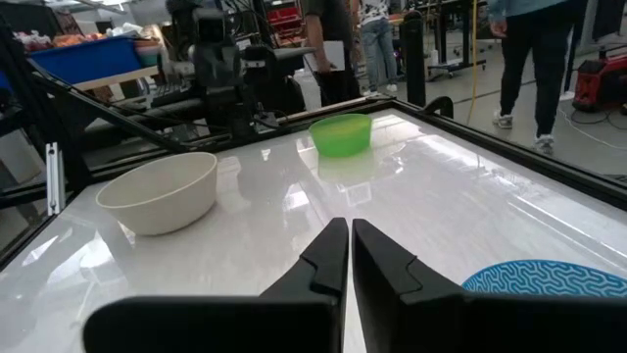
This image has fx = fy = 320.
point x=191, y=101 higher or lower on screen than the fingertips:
higher
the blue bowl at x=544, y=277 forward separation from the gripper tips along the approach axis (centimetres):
7
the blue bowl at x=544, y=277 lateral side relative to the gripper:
right
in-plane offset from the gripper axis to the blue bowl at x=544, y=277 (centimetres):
13 right, then 7 down
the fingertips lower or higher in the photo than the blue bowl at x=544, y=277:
higher
